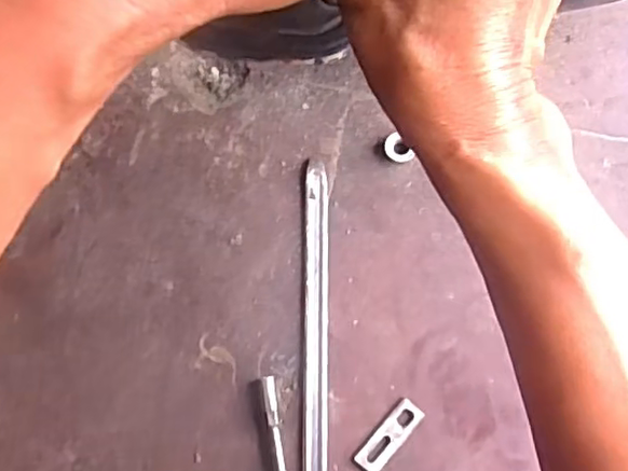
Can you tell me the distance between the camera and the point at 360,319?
54.4 cm

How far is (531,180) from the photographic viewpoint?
0.700ft

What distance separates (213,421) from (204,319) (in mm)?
82

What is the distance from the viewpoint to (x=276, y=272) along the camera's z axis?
554 mm

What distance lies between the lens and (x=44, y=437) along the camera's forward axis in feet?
1.779

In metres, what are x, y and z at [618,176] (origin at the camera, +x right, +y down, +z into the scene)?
(0.252, -0.049, 0.549)

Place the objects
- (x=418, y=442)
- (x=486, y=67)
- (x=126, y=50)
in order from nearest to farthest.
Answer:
1. (x=126, y=50)
2. (x=486, y=67)
3. (x=418, y=442)

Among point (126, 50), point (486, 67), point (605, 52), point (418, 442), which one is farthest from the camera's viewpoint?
point (605, 52)

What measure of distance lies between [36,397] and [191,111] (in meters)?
0.268

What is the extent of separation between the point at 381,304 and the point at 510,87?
1.153 feet

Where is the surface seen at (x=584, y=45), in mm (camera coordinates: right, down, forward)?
(231, -162, 570)

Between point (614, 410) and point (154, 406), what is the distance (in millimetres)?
406

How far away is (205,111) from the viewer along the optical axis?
22.97 inches

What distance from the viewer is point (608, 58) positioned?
1.868ft

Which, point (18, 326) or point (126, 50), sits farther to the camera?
point (18, 326)

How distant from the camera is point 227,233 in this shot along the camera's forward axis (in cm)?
56.3

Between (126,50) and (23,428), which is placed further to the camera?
(23,428)

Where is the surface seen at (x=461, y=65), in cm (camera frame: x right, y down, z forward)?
(4.5, -5.2, 20.3)

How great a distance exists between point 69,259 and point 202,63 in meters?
0.204

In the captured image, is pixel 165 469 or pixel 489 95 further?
pixel 165 469

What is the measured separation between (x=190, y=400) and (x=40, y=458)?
127mm

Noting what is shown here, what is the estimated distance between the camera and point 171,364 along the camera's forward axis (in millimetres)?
546

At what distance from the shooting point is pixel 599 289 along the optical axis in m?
0.218
